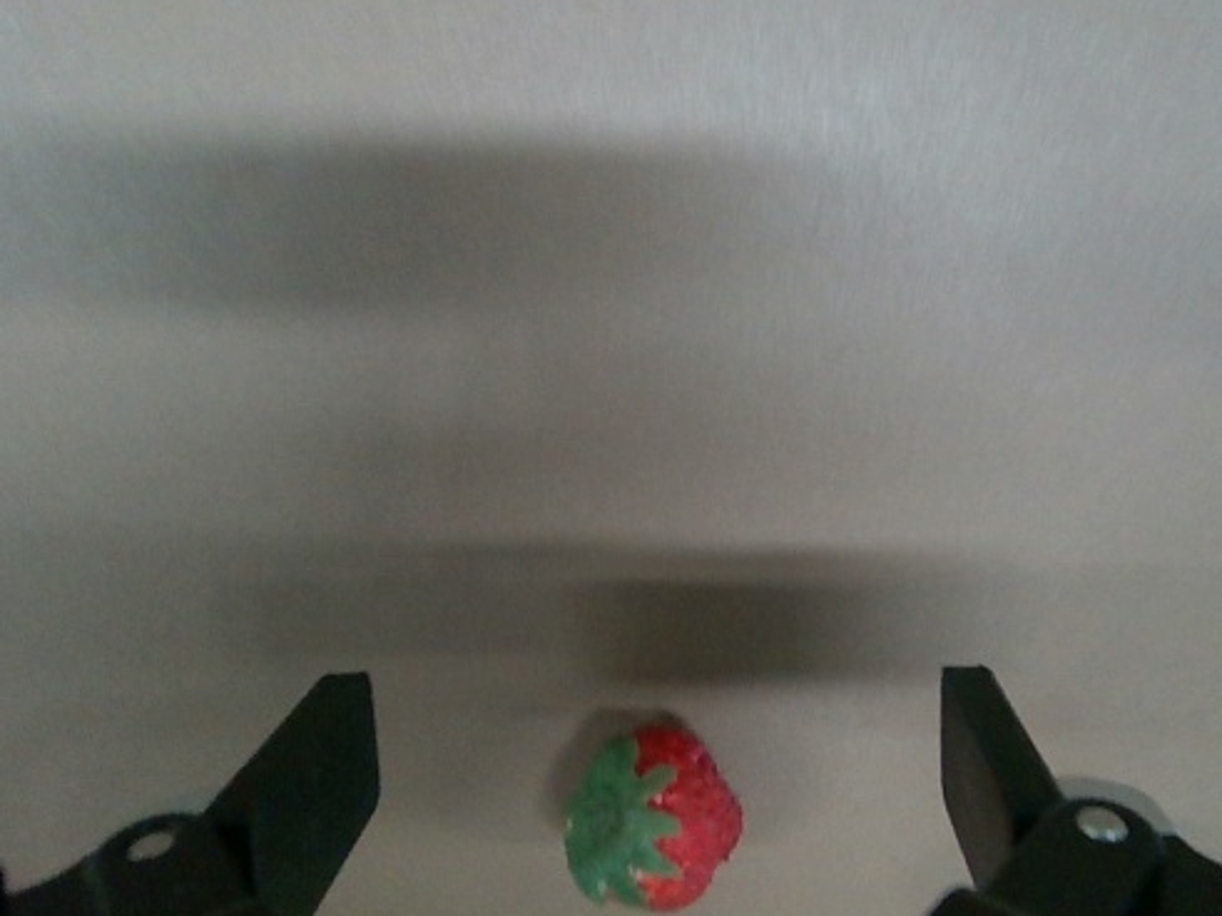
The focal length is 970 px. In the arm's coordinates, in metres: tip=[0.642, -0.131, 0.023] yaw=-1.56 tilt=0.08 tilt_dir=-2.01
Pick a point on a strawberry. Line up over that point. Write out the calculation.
Strawberry: pixel (653, 815)
Going straight down, the gripper lands at: (657, 615)
Error right in the image ≈ -0.002 m
Error up in the image ≈ -0.028 m
Image right, in the arm's axes = (cos(yaw), sin(yaw)) = (cos(-1.56), sin(-1.56)) = (0.011, -1.000)
Image up, in the arm's axes = (-sin(yaw), cos(yaw)) = (1.000, 0.011)
Move = error right × image right + error up × image up = -0.002 × (0.011, -1.000) + (-0.028) × (1.000, 0.011) = (-0.028, 0.002) m
New position = tip + move = (0.642, -0.131) + (-0.028, 0.002) = (0.614, -0.129) m
Length of the move = √((-0.028)² + 0.002²) = 0.028 m
Lined up before moving (within 0.02 m)? 0.028 ≥ 0.02, so no
